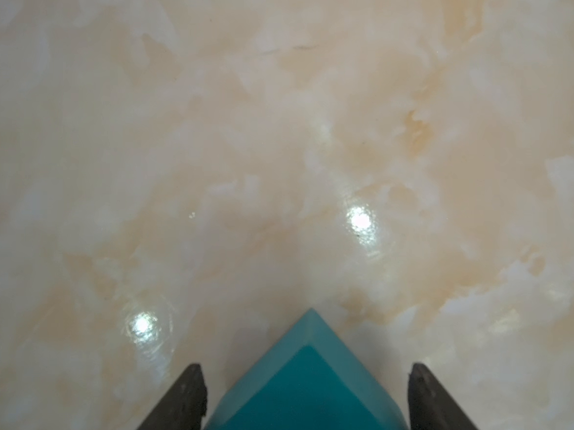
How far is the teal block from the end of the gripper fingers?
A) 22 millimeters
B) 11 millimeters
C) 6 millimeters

A) 22 millimeters

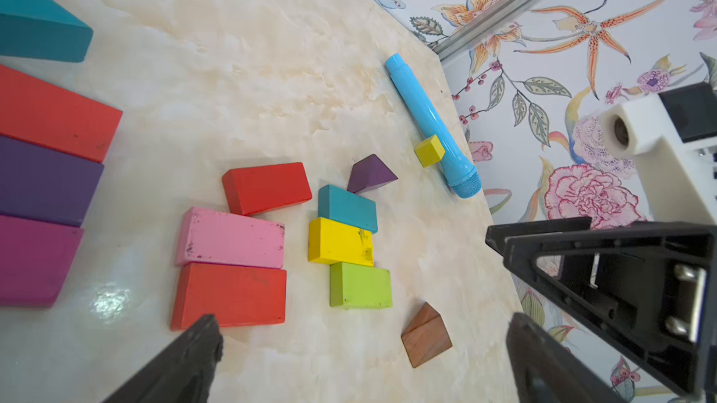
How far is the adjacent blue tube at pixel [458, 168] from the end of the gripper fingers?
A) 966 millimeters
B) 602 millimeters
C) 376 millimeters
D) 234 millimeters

C) 376 millimeters

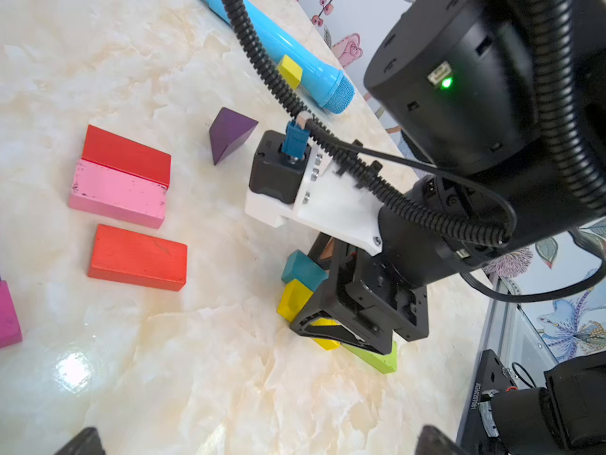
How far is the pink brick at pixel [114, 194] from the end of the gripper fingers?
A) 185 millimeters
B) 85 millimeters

A) 185 millimeters

